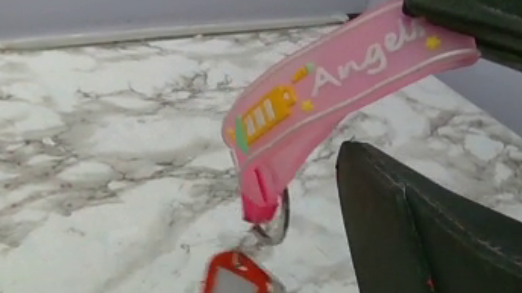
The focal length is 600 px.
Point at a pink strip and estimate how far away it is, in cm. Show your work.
Location: (293, 108)
Edge pixels: (239, 167), (428, 22)
Apparent size = sqrt((428 - 239)^2 + (167 - 22)^2) = 238 px
Real size ≈ 5.2 cm
Depth = focal length * real size / apparent size = 600 * 5.2 / 238 = 13.1 cm
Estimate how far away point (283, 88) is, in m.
0.13
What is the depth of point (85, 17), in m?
0.68
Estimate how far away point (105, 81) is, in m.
0.60
